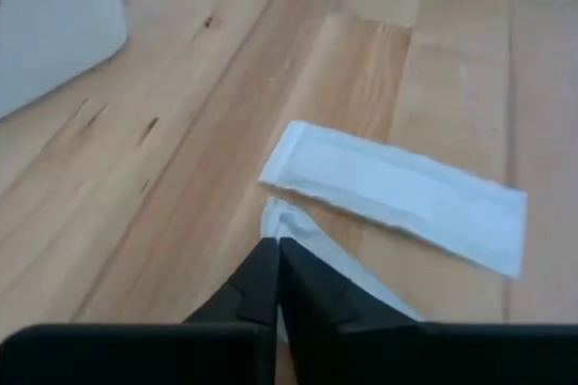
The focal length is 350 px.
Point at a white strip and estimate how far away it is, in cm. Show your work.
Location: (381, 182)
Opposite edges: (276, 148), (524, 236)
Apparent span = sqrt((524 - 276)**2 + (236 - 148)**2) = 263 px
Actual span ~ 9.0 cm
Depth = focal length * actual span / apparent span = 350 * 9.0 / 263 = 12.0 cm
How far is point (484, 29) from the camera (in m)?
0.173
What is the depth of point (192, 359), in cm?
3.6
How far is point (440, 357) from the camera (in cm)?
3.6
